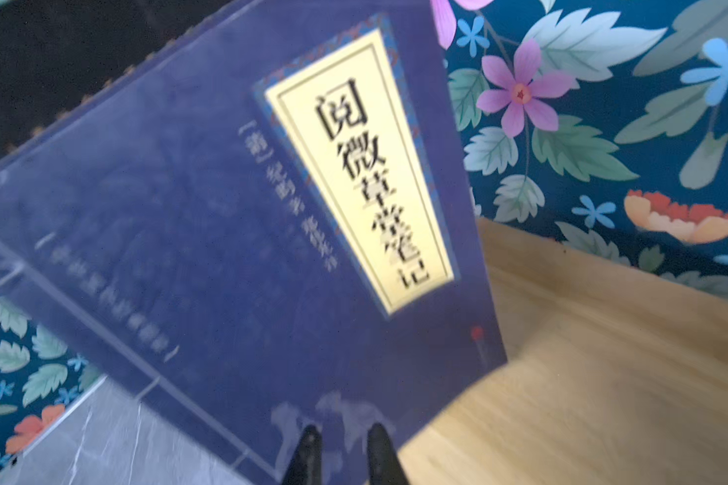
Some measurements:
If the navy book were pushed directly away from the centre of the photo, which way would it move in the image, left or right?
Left.
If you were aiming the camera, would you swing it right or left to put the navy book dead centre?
Left.
